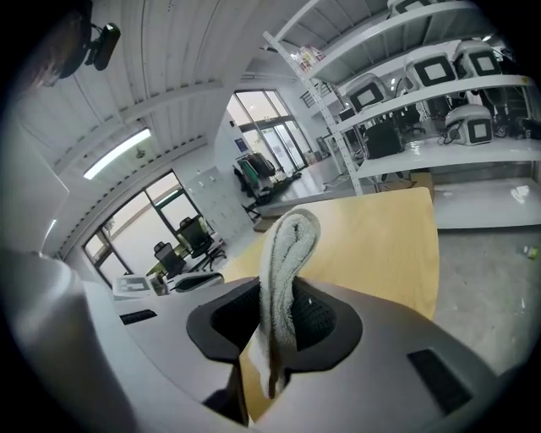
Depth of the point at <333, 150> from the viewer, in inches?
76.5

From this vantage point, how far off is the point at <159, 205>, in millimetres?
2643

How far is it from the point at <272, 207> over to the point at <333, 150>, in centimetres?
185.3

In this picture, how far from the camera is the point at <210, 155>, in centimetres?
319.4

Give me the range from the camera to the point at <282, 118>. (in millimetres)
4868

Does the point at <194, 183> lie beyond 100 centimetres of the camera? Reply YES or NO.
YES.

